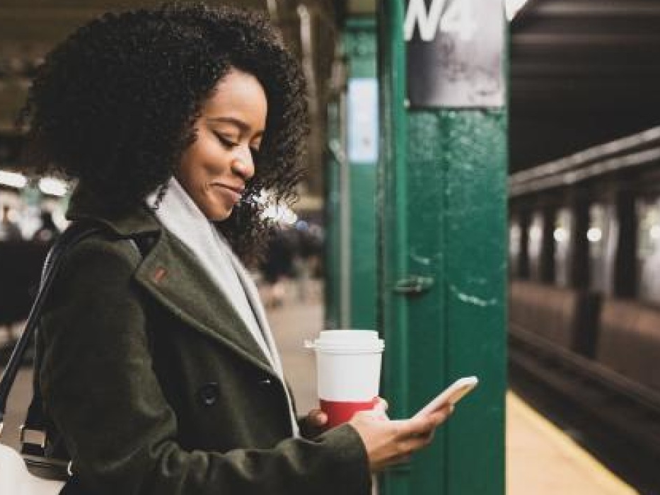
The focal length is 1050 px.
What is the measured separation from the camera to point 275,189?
199cm

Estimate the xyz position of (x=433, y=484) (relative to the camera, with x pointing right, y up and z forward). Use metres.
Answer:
(0.36, -0.83, 3.68)

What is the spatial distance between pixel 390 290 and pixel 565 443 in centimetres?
323

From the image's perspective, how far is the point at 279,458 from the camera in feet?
4.64

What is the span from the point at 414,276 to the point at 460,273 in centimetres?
16

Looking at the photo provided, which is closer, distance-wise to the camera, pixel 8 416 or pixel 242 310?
pixel 242 310

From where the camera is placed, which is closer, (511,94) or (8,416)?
(8,416)

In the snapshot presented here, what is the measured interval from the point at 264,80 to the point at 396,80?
2074 millimetres

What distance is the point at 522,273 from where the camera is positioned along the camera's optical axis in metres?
34.2

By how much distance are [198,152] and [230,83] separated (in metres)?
0.12

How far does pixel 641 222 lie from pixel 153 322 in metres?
18.3

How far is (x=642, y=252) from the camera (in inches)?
739

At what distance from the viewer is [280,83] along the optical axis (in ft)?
5.70

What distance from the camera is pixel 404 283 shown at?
360 cm

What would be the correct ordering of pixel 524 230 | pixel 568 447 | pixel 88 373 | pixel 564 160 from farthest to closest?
pixel 524 230, pixel 564 160, pixel 568 447, pixel 88 373

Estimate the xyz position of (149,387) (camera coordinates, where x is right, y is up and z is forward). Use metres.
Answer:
(-0.23, -0.18, 1.36)

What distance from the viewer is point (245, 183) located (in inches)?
71.9

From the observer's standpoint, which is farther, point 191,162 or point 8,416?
point 8,416

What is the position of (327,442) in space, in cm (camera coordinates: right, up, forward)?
(0, -27, 144)

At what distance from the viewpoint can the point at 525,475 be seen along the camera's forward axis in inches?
216

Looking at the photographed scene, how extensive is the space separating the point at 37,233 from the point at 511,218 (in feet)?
86.8

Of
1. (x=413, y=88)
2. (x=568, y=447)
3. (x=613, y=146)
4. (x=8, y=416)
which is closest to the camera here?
(x=413, y=88)

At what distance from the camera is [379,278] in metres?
4.12
